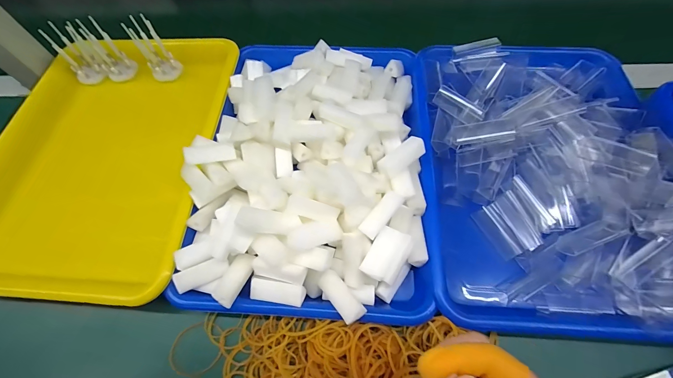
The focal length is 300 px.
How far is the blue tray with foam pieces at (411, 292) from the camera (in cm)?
31.1
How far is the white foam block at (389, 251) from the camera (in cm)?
25.9
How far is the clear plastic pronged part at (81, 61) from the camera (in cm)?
38.7
